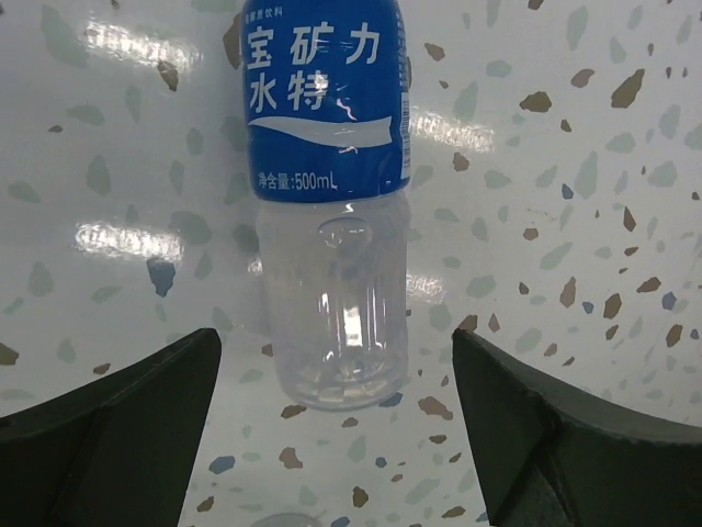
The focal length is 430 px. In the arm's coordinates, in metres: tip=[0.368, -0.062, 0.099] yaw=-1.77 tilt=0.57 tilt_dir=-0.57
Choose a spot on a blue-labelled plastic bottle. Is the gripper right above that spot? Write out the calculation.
Blue-labelled plastic bottle: at (326, 99)
Where the gripper would land: (320, 303)
Offset right in the image ≈ 0.002 m
Offset up in the image ≈ 0.078 m
Image right, in the arm's axes = (cos(yaw), sin(yaw)) = (cos(-1.77), sin(-1.77)) = (-0.198, -0.980)
Image up, in the arm's axes = (-sin(yaw), cos(yaw)) = (0.980, -0.198)
Move = offset right · image right + offset up · image up = 0.002 · (-0.198, -0.980) + 0.078 · (0.980, -0.198) = (0.076, -0.017) m
New position = tip + move = (0.368, -0.062) + (0.076, -0.017) = (0.444, -0.079) m
Length of the move = √(0.076² + (-0.017)²) = 0.078 m
Lined up (within 0.02 m)? 0.078 ≥ 0.02, so no
